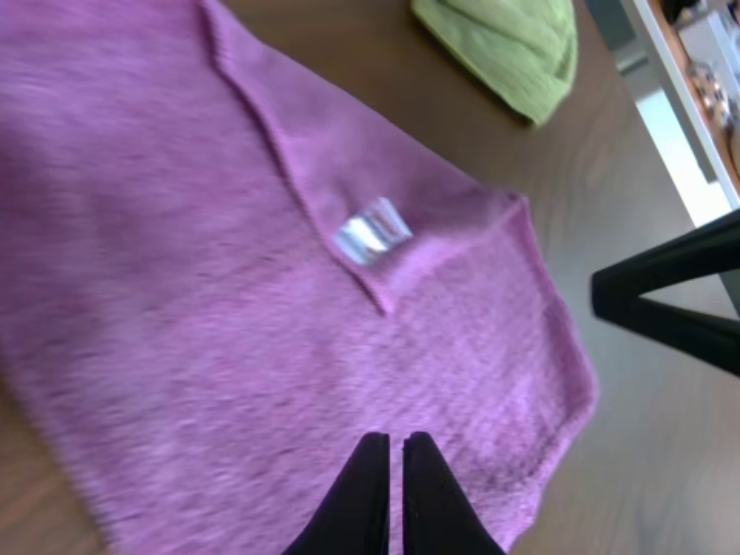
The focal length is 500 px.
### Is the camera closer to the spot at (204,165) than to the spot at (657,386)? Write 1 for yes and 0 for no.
1

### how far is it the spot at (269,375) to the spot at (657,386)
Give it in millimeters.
394 mm

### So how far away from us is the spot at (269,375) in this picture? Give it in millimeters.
196 mm

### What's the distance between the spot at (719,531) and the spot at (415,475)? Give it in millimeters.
536 mm

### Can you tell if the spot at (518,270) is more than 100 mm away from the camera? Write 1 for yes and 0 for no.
1

